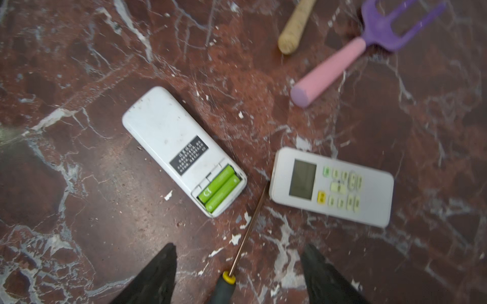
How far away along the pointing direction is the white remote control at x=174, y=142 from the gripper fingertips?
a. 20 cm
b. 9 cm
b.
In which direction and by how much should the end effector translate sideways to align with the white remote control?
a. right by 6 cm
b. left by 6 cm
b.
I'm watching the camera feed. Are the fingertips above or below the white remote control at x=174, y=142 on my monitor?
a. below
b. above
a.
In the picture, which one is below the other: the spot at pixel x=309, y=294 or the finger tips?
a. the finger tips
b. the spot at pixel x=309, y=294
b.
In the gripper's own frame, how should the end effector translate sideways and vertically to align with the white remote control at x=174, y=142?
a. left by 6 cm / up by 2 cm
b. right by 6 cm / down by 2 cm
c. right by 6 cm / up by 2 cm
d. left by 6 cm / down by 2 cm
a.
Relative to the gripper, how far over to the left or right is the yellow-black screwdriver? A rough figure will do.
right by 1 cm
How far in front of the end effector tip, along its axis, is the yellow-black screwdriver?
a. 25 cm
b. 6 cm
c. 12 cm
b.
